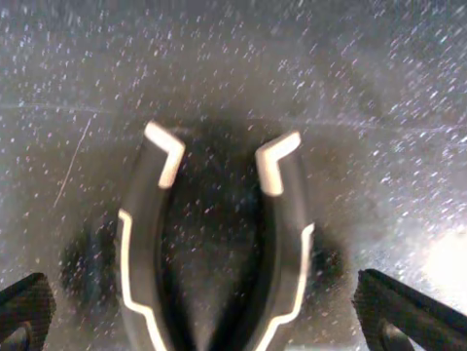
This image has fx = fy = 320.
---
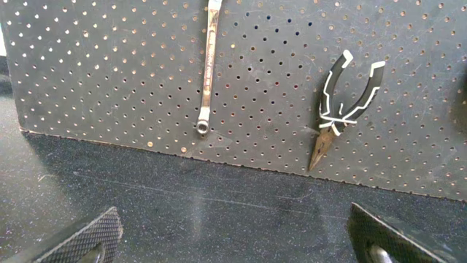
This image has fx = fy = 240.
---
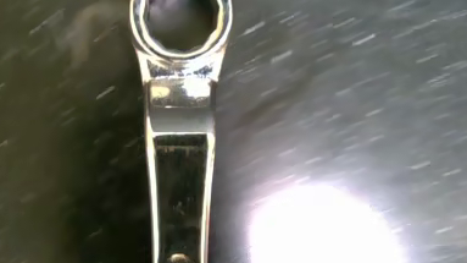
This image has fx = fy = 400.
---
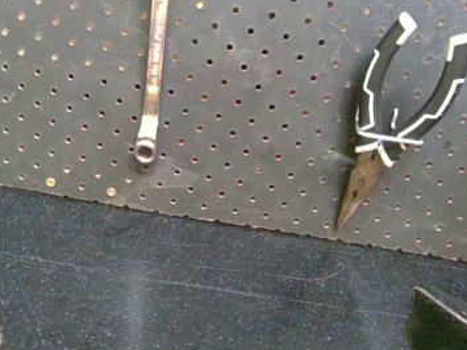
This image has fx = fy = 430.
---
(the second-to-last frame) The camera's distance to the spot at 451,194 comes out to 0.11 m.
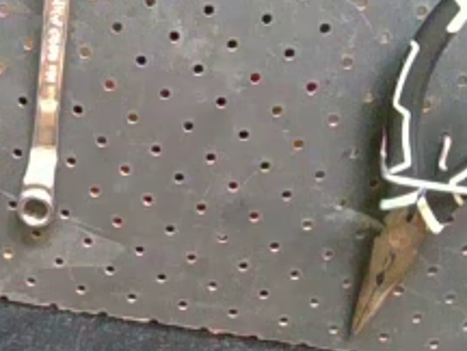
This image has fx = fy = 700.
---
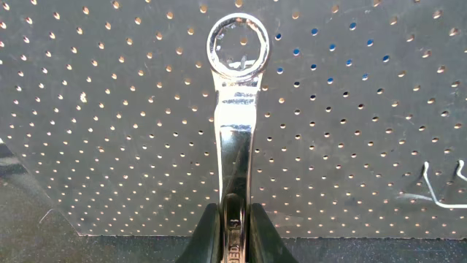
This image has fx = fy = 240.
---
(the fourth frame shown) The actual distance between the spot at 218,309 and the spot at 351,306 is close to 0.10 m.
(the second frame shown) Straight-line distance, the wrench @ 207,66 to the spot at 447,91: 0.31 m.
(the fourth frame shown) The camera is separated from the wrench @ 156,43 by 0.30 m.
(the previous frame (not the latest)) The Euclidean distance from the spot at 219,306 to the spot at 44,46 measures 0.15 m.
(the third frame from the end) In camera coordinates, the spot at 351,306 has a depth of 0.31 m.
